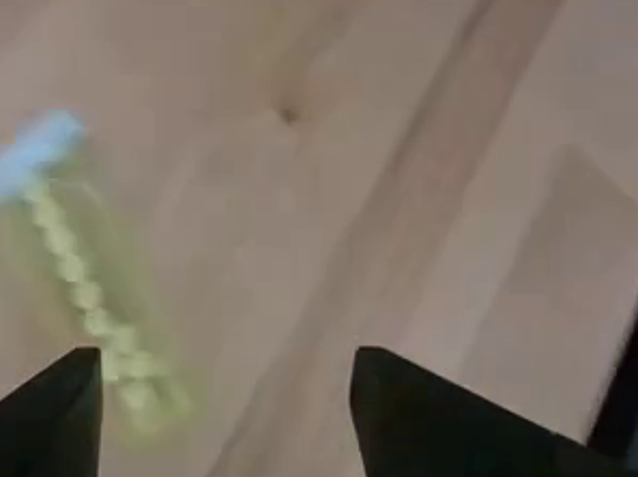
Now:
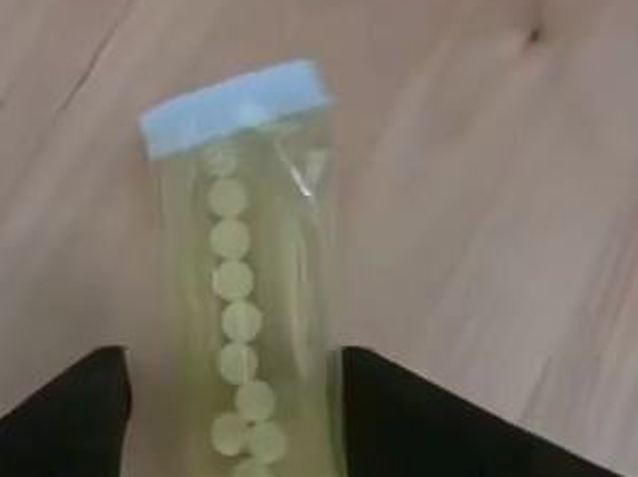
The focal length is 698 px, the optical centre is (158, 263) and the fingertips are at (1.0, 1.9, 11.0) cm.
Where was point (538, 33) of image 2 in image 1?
[291, 116]
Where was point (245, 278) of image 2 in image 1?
[79, 265]
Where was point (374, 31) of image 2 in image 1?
[166, 103]
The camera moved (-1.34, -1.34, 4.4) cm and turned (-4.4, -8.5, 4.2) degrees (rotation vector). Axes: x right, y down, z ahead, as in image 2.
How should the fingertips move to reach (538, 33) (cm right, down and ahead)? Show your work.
Match in image 1: (291, 116)
Lens distortion: small
Corrected for the turn = (291, 116) rotated by (4.4, 8.5, -4.2) degrees = (392, 38)
Disparity in x = 392 − 538 = -146 px
Pixels from centre = 392 − 158 = 234 px
Depth = (focal length × move right − pixels from centre × move ahead) ÷ disparity = (698 × (-1.34) − 234 × 4.4) ÷ (-146) = (-935.32 − 1029.6) ÷ (-146) = -1964.92 ÷ (-146) = 13.5 cm
Right of the camera = (x − centre x) × depth ÷ focal length = (538 − 158) × 13.5 ÷ 698 = 7.3 cm
Down from the camera = (y − centre y) × depth ÷ focal length = (33 − 263) × 13.5 ÷ 698 = -4.4 cm
From the fingertips = (right, down, depth) − fingertips = (7.3, -4.4, 13.5) − (1.0, 1.9, 11.0) = (6.3, -6.3, 2.5) cm
Would the fingertips close on that exact spot? no
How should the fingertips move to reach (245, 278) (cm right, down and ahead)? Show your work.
Match in image 1: (79, 265)
Lens distortion: small
Corrected for the turn = (79, 265) rotated by (4.4, 8.5, -4.2) degrees = (181, 213)
Disparity in y = 213 − 278 = -65 px
Pixels from centre = 213 − 263 = -50 px
Depth = (focal length × move down − pixels from centre × move ahead) ÷ disparity = (698 × (-1.34) − (-50) × 4.4) ÷ (-65) = (-935.32 − (-220)) ÷ (-65) = -715.32 ÷ (-65) = 11.0 cm
Right of the camera = (x − centre x) × depth ÷ focal length = (245 − 158) × 11.0 ÷ 698 = 1.4 cm
Down from the camera = (y − centre y) × depth ÷ focal length = (278 − 263) × 11.0 ÷ 698 = 0.2 cm
From the fingertips = (right, down, depth) − fingertips = (1.4, 0.2, 11.0) − (1.0, 1.9, 11.0) = (0.4, -1.7, 0.0) cm
Would the fingertips close on that exact spot? maybe
